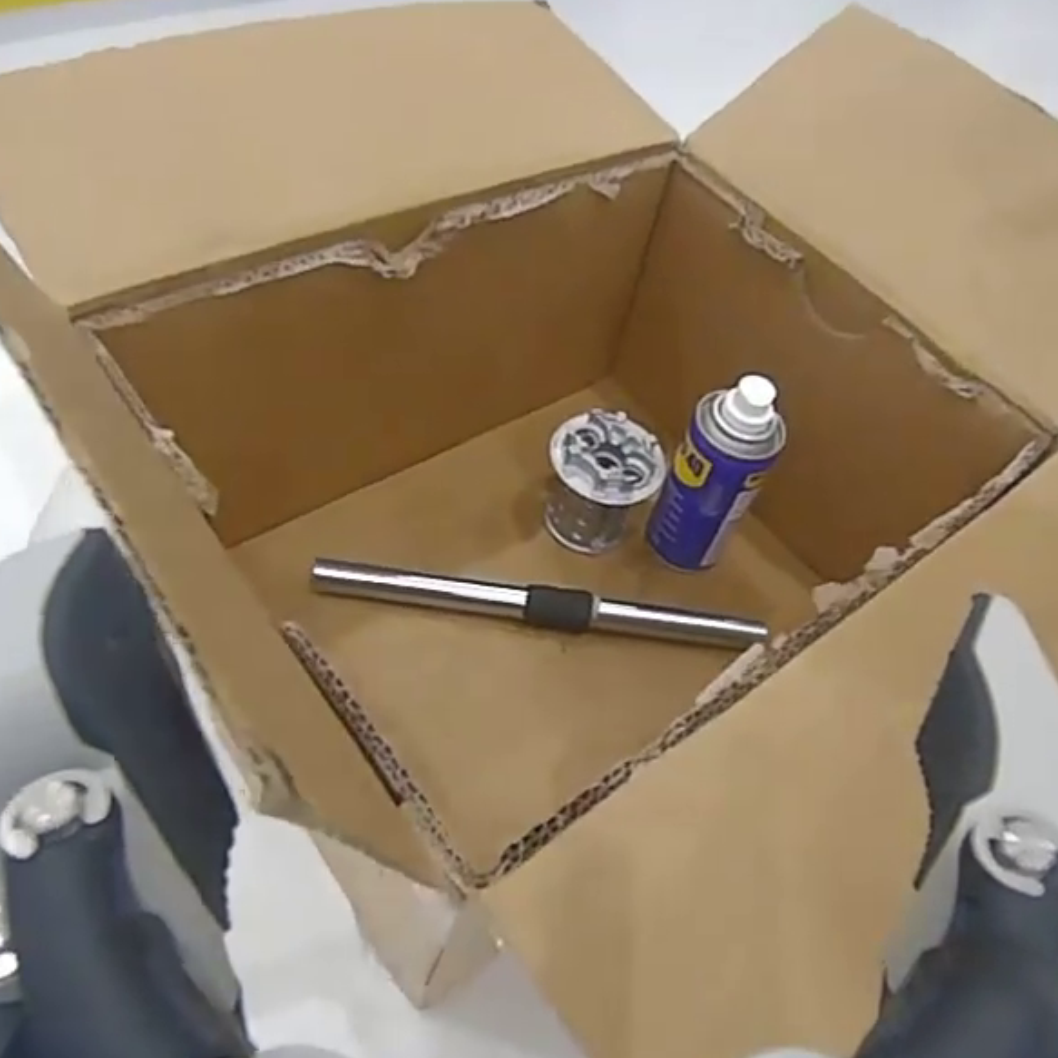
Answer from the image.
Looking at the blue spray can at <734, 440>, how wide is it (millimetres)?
43 mm.
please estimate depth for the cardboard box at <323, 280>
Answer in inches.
13.9 in.
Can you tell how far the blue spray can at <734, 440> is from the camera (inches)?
15.5 in.
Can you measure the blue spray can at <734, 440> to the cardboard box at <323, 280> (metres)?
0.192 m.
